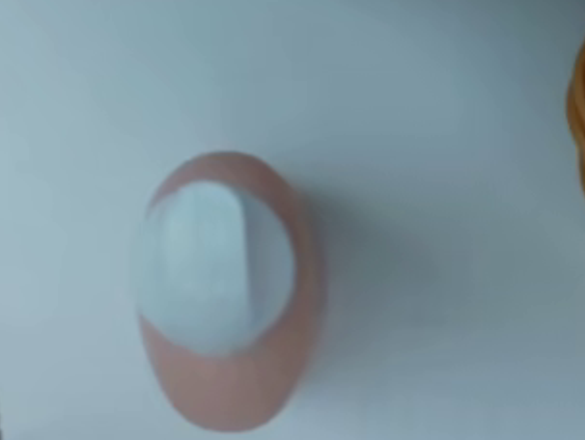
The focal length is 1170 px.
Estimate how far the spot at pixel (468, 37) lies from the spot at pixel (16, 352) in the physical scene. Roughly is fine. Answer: 148 mm
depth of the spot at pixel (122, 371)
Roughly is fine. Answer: 317 mm
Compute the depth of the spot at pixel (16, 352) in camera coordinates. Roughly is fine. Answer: 315 mm
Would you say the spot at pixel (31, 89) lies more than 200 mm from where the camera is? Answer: yes
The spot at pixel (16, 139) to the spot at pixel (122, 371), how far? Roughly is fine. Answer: 68 mm
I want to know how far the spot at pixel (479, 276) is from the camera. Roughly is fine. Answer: 325 mm
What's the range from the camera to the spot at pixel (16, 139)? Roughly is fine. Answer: 315 mm
